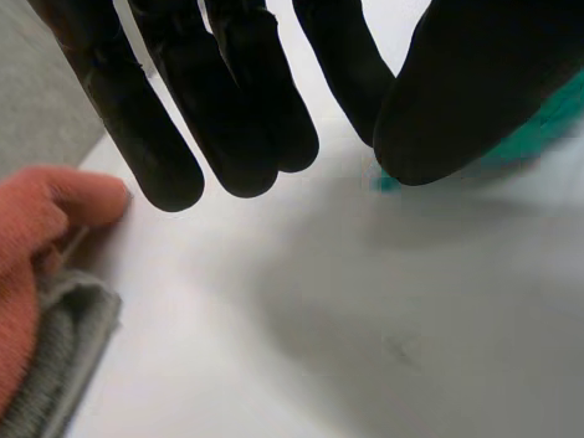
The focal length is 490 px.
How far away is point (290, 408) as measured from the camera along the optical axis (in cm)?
13.7

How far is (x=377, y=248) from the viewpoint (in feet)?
0.507

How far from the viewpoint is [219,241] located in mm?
216

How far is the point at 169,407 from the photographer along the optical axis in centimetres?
16.8

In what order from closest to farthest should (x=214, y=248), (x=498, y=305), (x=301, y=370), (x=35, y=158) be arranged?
(x=498, y=305) < (x=301, y=370) < (x=214, y=248) < (x=35, y=158)

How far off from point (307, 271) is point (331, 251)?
1.1cm

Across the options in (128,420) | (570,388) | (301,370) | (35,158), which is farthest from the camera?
(35,158)

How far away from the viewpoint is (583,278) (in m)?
0.110

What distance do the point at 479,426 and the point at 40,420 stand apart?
0.170 metres

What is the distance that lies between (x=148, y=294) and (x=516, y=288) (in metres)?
0.163

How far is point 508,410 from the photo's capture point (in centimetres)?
10.3

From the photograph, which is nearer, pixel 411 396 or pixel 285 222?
pixel 411 396

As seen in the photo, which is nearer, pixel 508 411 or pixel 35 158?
pixel 508 411

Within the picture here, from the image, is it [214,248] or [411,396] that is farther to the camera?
[214,248]

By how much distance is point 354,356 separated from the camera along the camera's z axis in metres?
0.135

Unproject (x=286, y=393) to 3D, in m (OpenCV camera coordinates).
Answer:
(-0.002, 0.050, 0.141)

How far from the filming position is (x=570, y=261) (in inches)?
4.50

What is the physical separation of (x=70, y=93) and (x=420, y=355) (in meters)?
0.538

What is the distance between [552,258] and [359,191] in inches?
2.91

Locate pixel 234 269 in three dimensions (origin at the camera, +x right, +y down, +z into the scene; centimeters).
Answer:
(-2.3, 2.0, 19.5)

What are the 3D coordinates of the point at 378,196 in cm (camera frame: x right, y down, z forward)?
(3.0, -0.8, 16.9)

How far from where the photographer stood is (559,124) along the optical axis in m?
0.139

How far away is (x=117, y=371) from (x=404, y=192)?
137 mm
